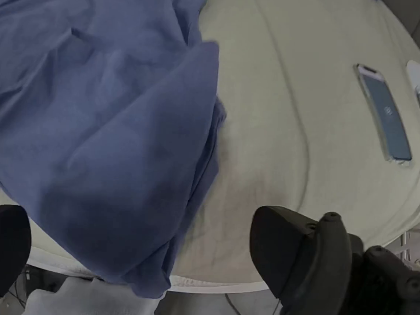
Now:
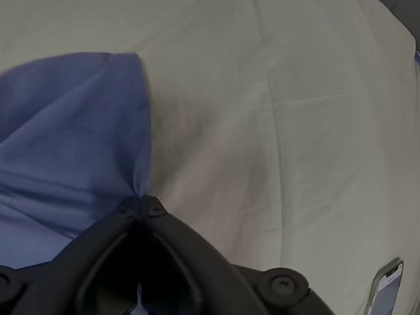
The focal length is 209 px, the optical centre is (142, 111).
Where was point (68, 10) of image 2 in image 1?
out of view
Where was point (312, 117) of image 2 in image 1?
out of view
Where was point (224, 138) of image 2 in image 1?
out of view
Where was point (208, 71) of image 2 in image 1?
out of view
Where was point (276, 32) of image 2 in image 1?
out of view
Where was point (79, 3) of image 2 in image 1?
out of view
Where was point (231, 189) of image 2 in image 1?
out of view
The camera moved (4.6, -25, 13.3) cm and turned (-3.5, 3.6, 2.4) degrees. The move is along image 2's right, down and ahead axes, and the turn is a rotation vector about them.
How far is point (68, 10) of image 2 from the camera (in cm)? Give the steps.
Match in image 1: out of view, so can't triangulate
Depth ~ 25.5 cm
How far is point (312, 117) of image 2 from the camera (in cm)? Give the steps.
Match in image 1: out of view, so can't triangulate
Depth ~ 15.5 cm
